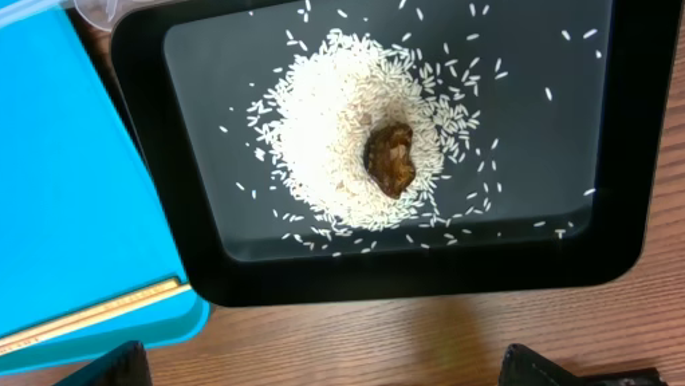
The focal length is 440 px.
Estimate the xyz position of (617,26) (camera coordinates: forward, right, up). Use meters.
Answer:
(0.238, 0.145, 0.088)

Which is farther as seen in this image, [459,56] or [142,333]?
[142,333]

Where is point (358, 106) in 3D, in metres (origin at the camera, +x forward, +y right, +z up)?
(0.258, 0.009, 0.051)

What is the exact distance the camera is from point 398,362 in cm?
35.2

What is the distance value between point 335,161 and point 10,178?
0.794 ft

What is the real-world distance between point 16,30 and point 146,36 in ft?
0.294

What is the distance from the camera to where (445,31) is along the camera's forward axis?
9.70 inches

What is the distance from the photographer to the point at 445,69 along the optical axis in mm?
254

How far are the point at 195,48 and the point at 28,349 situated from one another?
325mm

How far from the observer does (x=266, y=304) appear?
295 millimetres

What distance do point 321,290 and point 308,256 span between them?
0.028 metres

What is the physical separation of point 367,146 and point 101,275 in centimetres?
24.0

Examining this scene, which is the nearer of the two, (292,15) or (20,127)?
(292,15)

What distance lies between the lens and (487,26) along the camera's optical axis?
24.4cm

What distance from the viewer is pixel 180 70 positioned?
0.877 ft

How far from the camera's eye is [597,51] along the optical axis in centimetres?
24.5

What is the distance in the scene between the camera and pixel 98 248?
12.85 inches

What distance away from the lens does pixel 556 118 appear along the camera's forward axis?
26.1 cm

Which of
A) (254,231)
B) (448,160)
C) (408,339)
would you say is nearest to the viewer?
(448,160)

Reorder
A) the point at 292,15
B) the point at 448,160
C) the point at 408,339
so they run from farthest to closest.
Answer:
the point at 408,339 → the point at 448,160 → the point at 292,15

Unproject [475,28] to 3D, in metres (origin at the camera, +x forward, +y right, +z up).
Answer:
(0.245, 0.073, 0.090)

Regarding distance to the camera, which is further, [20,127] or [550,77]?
[20,127]

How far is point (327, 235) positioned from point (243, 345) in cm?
13.3
